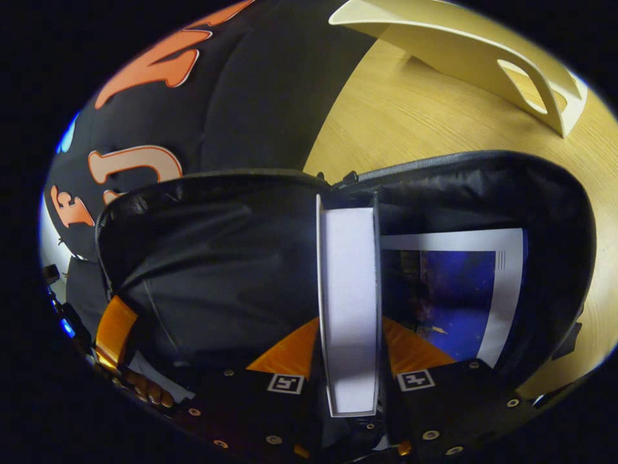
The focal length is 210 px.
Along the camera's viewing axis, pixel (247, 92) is 35.3 centimeters out.
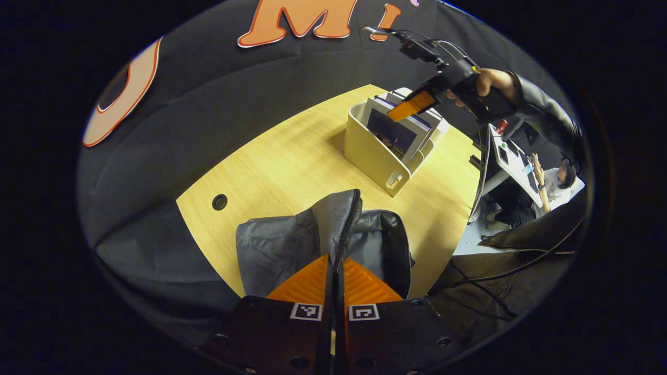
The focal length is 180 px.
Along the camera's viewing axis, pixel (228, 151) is 52.5 centimeters out.
